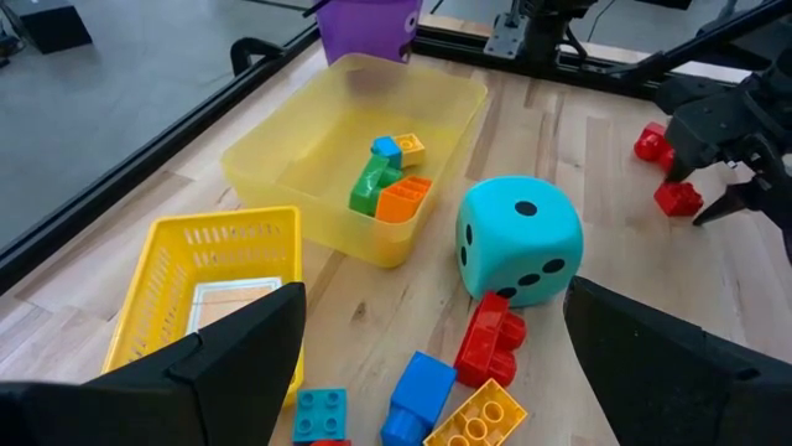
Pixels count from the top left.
> Assuming grippers parked at each side edge of the image and the closer one picks things up, will the left gripper pick up the yellow bin at (x=235, y=245)?
yes
> If the robot's rightward approach in the camera view was meant to end in line with the teal die at (x=517, y=222), which error did it make, overshot or stopped short?
stopped short
> Would swinging the camera left bring the teal die at (x=517, y=222) closer to the middle of the image?
no
> Placing a thin print of this photo face down on a lightbox and looking down through the paper, which side would the yellow bin at (x=235, y=245) appear on: right or left?
right
